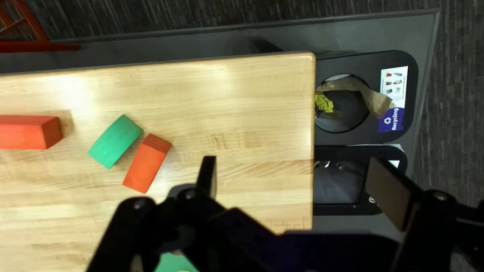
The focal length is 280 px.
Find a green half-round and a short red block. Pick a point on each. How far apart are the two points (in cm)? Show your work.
Green half-round: at (115, 142), depth ≈ 37.0 cm
Short red block: at (147, 162), depth ≈ 37.8 cm
Gap in the image plane ≈ 4.9 cm
Depth gap = 37.8 - 37.0 = 0.8 cm
Straight-line distance = sqrt(gap in the image plane^2 + depth gap^2) = sqrt(4.9^2 + 0.8^2) = 5.0 cm
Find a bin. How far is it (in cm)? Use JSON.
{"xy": [340, 210], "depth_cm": 102.7}
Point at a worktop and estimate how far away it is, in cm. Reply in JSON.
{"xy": [242, 98], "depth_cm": 38.3}
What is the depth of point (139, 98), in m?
0.386
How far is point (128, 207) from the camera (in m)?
0.102
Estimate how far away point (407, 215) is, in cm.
12.5
